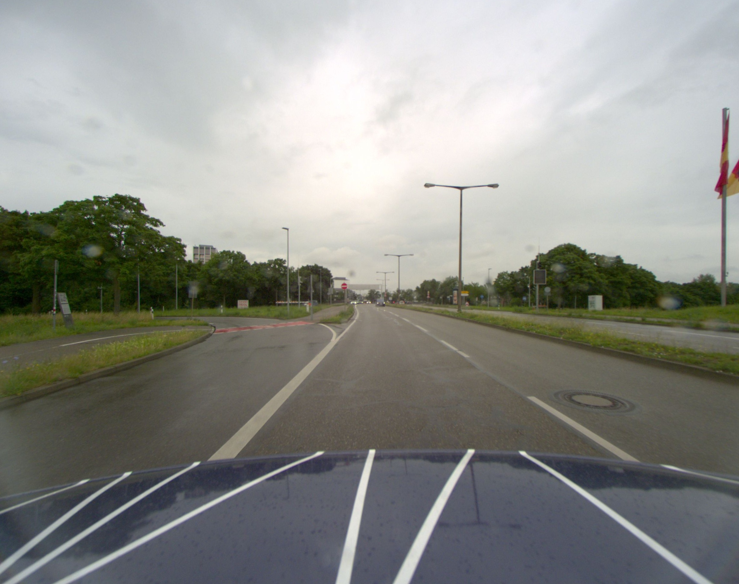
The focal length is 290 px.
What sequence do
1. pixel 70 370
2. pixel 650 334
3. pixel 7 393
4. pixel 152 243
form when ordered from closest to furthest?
pixel 650 334 → pixel 7 393 → pixel 70 370 → pixel 152 243

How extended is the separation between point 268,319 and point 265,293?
48350mm

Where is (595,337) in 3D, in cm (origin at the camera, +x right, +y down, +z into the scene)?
(695, 141, 887)

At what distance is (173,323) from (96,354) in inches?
638

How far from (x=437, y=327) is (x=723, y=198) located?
34.1m

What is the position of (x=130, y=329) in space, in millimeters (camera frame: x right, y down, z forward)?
(-14154, 2269, 17470)

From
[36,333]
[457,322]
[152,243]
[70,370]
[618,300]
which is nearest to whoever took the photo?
[70,370]

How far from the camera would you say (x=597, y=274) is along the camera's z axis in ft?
164

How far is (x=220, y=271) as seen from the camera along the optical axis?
5837 centimetres

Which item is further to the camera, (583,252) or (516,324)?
(583,252)

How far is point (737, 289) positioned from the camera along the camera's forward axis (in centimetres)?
240

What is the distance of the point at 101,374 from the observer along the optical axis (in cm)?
661

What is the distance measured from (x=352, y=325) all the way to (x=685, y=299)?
15.6m

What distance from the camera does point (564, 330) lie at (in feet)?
33.7

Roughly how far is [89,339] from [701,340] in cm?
1791

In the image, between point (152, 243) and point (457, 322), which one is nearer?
point (457, 322)

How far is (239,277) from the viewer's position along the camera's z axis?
6208 centimetres

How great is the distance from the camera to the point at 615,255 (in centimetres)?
5706

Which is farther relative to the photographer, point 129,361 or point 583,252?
point 583,252

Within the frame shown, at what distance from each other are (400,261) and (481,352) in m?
49.6

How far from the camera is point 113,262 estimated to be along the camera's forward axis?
2160 cm

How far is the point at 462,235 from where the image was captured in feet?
73.2

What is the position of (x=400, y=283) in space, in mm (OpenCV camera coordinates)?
(6043, -1491, 57062)
